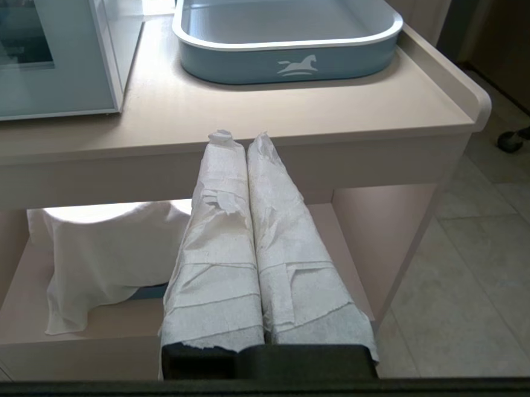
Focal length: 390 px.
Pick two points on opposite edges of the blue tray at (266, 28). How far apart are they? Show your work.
Actual span: about 33.4 cm
Opposite edges: (175, 34), (403, 21)
Span in the image = sqrt((403 - 175)^2 + (34 - 21)^2) = 228 px
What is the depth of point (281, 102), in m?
0.530
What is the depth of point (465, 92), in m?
0.484
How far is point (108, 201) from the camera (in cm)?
54.3
